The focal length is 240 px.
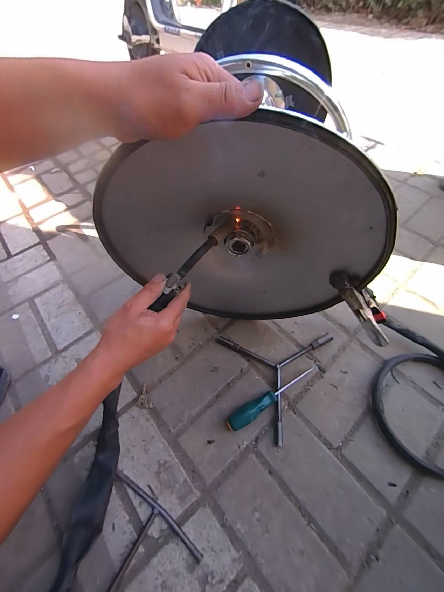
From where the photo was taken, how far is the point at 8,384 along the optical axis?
1.585 feet

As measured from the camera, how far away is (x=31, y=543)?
0.358 m

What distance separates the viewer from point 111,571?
338mm

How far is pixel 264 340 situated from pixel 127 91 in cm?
45.1

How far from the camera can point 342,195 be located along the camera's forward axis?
26.6 cm

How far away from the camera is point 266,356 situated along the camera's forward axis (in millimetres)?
496

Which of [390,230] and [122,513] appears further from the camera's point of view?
[122,513]

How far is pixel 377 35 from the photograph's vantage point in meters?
1.760

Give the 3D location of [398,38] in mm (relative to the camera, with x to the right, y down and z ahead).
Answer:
(1239, -1813, 1693)

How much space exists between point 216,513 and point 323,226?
449 millimetres

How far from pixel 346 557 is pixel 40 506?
0.463 m

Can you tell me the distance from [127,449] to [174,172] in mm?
454

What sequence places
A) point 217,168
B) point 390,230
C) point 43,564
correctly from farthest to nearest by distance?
1. point 43,564
2. point 217,168
3. point 390,230

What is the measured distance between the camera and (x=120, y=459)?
0.412 metres

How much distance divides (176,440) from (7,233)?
0.803 m

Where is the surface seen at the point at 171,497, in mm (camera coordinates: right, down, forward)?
(-80, 317, 379)

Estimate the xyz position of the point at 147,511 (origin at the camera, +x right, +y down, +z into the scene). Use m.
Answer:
(-0.114, 0.331, 0.370)

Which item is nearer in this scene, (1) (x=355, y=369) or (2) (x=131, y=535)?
(2) (x=131, y=535)

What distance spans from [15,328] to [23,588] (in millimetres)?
449

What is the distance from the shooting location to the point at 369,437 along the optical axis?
0.412 m

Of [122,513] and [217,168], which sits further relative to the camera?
[122,513]

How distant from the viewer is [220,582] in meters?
0.324

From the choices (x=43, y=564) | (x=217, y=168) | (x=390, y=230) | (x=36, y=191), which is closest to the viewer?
(x=390, y=230)
